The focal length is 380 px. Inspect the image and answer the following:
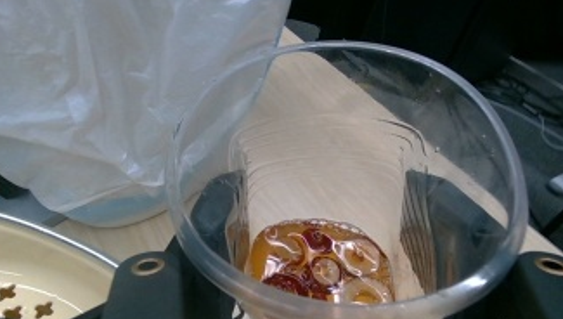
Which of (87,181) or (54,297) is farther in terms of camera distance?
(87,181)

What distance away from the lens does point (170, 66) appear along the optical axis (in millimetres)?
210

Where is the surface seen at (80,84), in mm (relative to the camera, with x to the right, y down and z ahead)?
(-100, -38, 192)

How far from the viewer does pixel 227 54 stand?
0.219m

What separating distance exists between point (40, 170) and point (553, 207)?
1.607 m

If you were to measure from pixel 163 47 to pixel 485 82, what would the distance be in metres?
2.108

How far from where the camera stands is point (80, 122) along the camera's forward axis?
0.202 meters

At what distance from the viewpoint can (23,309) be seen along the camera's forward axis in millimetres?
155

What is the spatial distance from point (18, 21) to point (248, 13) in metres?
0.107

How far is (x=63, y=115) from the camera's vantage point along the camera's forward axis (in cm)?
19.9

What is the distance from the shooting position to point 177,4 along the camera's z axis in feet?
0.633

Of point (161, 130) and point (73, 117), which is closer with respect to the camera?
point (73, 117)

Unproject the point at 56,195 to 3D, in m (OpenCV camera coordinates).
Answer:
(-0.150, 0.024, 0.253)

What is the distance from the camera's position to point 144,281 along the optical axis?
0.065 m

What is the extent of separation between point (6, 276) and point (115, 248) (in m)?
0.133

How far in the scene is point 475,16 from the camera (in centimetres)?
143.1

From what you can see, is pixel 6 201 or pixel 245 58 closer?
pixel 245 58

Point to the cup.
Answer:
(342, 253)
